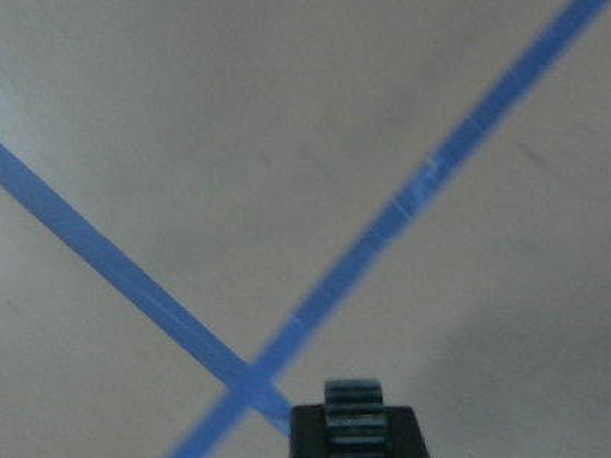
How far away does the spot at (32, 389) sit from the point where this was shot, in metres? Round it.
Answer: Somewhere near 0.23 m.
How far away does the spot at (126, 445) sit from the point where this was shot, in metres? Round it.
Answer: Somewhere near 0.23 m.
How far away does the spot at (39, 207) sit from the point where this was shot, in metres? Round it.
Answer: Somewhere near 0.22 m.
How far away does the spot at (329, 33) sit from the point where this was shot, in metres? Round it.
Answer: Somewhere near 0.22 m.
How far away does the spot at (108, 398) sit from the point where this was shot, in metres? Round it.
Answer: Somewhere near 0.23 m.
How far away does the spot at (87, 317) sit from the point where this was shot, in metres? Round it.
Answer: Somewhere near 0.23 m.
